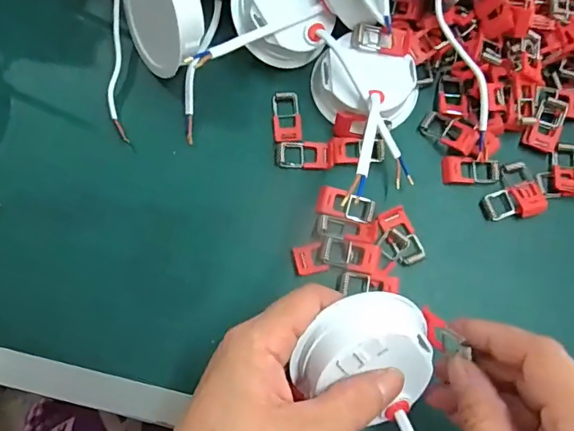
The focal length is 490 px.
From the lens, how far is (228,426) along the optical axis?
200 millimetres

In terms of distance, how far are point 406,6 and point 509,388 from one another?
26.2 cm

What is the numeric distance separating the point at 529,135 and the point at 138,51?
10.69 inches

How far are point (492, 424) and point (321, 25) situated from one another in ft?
0.81

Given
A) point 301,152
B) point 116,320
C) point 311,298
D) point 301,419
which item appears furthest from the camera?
point 301,152

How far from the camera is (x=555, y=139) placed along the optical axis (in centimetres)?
33.0

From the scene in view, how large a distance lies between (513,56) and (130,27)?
0.26m

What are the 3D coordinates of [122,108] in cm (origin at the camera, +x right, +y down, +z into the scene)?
(-11.1, -7.2, 33.2)

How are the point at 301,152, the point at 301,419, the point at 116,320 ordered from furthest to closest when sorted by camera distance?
the point at 301,152 → the point at 116,320 → the point at 301,419

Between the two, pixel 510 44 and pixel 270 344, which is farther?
pixel 510 44

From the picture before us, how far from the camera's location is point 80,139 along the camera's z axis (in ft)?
1.07

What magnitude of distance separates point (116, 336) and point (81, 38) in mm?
205

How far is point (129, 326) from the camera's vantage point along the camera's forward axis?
11.69 inches

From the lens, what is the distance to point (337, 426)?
20.6cm

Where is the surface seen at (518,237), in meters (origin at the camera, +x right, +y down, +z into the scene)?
(0.150, 0.014, 0.320)

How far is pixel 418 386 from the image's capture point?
246 millimetres

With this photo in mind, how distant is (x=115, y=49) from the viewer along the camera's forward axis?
33.2 cm

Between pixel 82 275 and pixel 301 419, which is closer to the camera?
pixel 301 419

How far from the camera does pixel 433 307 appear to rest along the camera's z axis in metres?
0.30

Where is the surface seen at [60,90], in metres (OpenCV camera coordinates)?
(-0.154, -0.085, 0.336)

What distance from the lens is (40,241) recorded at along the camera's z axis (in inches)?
12.28

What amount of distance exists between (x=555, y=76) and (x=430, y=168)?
11.1 cm

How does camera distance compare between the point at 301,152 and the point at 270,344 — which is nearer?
the point at 270,344
